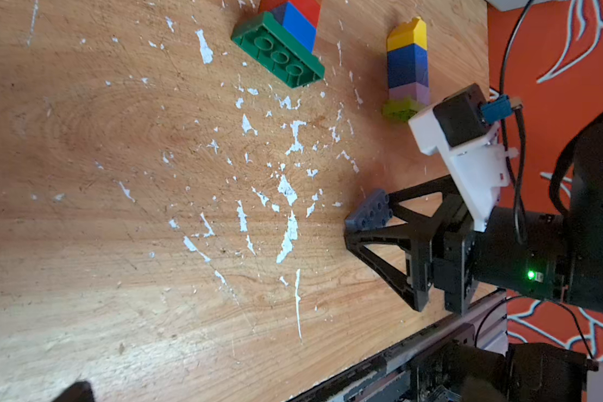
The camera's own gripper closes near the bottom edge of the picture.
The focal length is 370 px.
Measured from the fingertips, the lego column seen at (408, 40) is 38 centimeters away.
